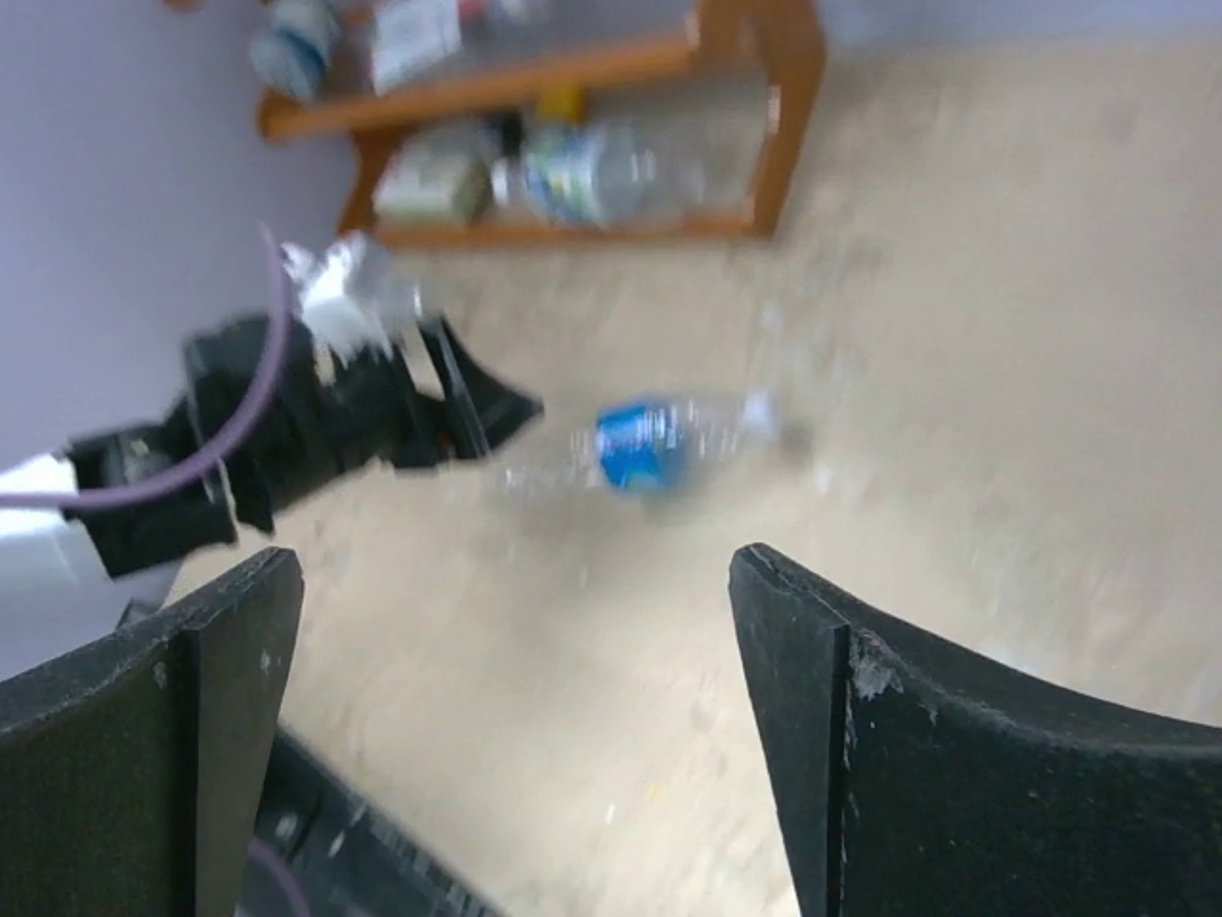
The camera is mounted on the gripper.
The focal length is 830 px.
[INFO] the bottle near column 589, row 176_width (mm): 78
